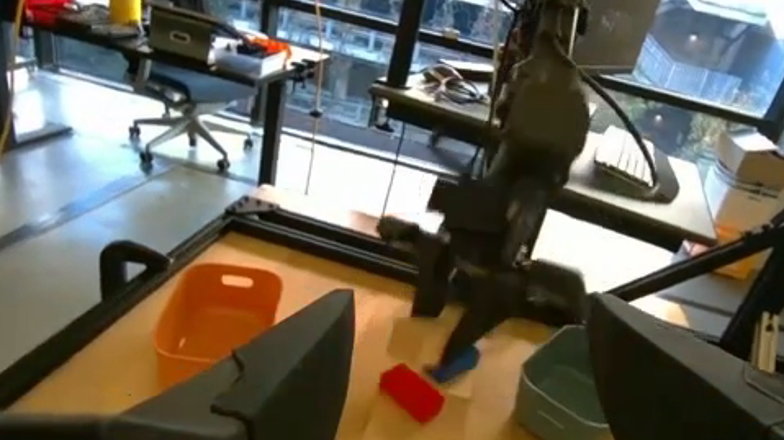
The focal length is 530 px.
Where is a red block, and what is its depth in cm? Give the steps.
Position in the image: (413, 393)
Endpoints: (388, 370), (436, 413)
Apparent size = sqrt((436 - 388)^2 + (413 - 370)^2) = 64 px
Real size: about 6.6 cm
Distance = focal length * real size / apparent size = 530 * 6.6 / 64 = 54.7 cm
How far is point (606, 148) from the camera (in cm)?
132.7
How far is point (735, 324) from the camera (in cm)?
70.4
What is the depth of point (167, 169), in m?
2.972
